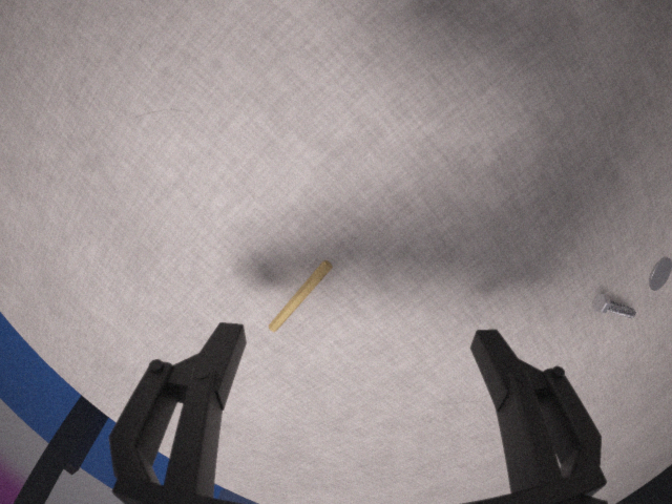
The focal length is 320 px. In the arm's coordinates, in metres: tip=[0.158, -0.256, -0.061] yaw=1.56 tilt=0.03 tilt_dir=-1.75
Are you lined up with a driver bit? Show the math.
Driver bit: at (300, 295)
Spot straight below the gripper: (361, 295)
Offset right in the image ~ -0.025 m
Offset up in the image ~ 0.002 m
Image right, in the arm's axes = (cos(yaw), sin(yaw)) = (cos(1.56), sin(1.56)) = (0.011, 1.000)
Image up, in the arm's axes = (-sin(yaw), cos(yaw)) = (-1.000, 0.011)
Move = offset right * image right + offset up * image up = -0.025 * (0.011, 1.000) + 0.002 * (-1.000, 0.011) = (-0.002, -0.025) m
New position = tip + move = (0.158, -0.256) + (-0.002, -0.025) = (0.156, -0.281) m
Distance to move = sqrt((-0.002)**2 + (-0.025)**2) = 0.025 m
Lined up (within 0.02 m)? 0.025 >= 0.02, so no
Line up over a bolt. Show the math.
Bolt: at (606, 305)
Spot straight below the gripper: (361, 295)
Offset right in the image ~ 0.125 m
Offset up in the image ~ 0.002 m
Image right, in the arm's axes = (cos(yaw), sin(yaw)) = (cos(1.56), sin(1.56)) = (0.011, 1.000)
Image up, in the arm's axes = (-sin(yaw), cos(yaw)) = (-1.000, 0.011)
Move = offset right * image right + offset up * image up = 0.125 * (0.011, 1.000) + 0.002 * (-1.000, 0.011) = (-0.001, 0.125) m
New position = tip + move = (0.158, -0.256) + (-0.001, 0.125) = (0.157, -0.131) m
Distance to move = sqrt((-0.001)**2 + 0.125**2) = 0.125 m
Lined up to begin with (within 0.02 m)? 0.125 >= 0.02, so no
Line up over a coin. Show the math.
Coin: at (659, 273)
Spot straight below the gripper: (361, 295)
Offset right in the image ~ 0.176 m
Offset up in the image ~ 0.017 m
Image right, in the arm's axes = (cos(yaw), sin(yaw)) = (cos(1.56), sin(1.56)) = (0.011, 1.000)
Image up, in the arm's axes = (-sin(yaw), cos(yaw)) = (-1.000, 0.011)
Move = offset right * image right + offset up * image up = 0.176 * (0.011, 1.000) + 0.017 * (-1.000, 0.011) = (-0.015, 0.176) m
New position = tip + move = (0.158, -0.256) + (-0.015, 0.176) = (0.143, -0.080) m
Distance to move = sqrt((-0.015)**2 + 0.176**2) = 0.177 m
Lined up to begin with (within 0.02 m)? 0.177 >= 0.02, so no
